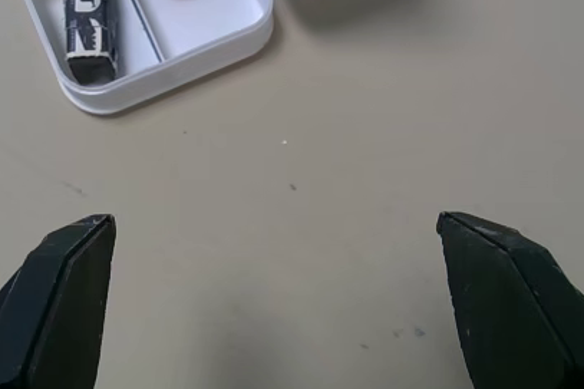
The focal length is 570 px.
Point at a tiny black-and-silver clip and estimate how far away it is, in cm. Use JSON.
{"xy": [88, 25], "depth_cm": 21.0}
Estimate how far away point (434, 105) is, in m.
0.22
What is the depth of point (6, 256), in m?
0.20
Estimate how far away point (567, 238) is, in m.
0.20
